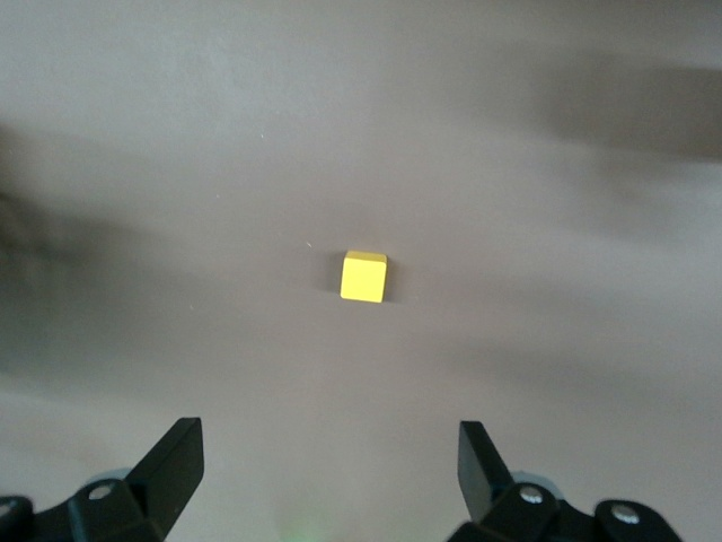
offset to the yellow block at pixel (363, 277), gripper frame (cm) = right 1.4, up 1.4, forward 35.1
